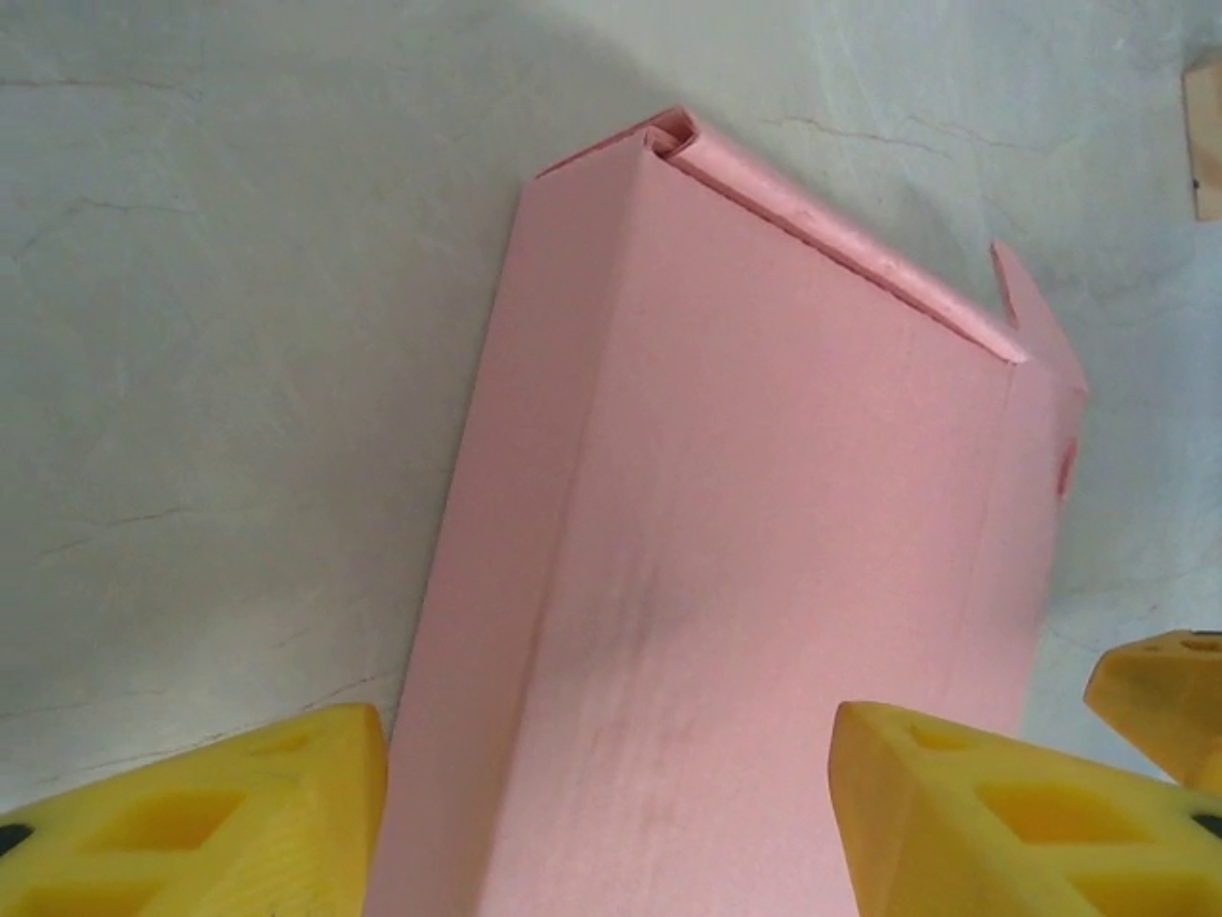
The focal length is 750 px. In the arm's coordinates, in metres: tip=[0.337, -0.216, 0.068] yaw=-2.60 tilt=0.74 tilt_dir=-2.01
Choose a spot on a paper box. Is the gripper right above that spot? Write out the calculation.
Paper box: pixel (760, 478)
Going straight down, the gripper lands at: (576, 727)
Gap right in the picture: about 0.033 m
Gap up in the picture: about 0.030 m
Picture right, in the arm's axes = (cos(yaw), sin(yaw)) = (cos(-2.60), sin(-2.60)) = (-0.857, -0.516)
Picture up, in the arm's axes = (-sin(yaw), cos(yaw)) = (0.516, -0.857)
Move = gap right * picture right + gap up * picture up = 0.033 * (-0.857, -0.516) + 0.030 * (0.516, -0.857) = (-0.013, -0.043) m
New position = tip + move = (0.337, -0.216) + (-0.013, -0.043) = (0.324, -0.259) m
Length of the move = sqrt((-0.013)^2 + (-0.043)^2) = 0.045 m
Lined up (within 0.02 m)? 0.045 >= 0.02, so no
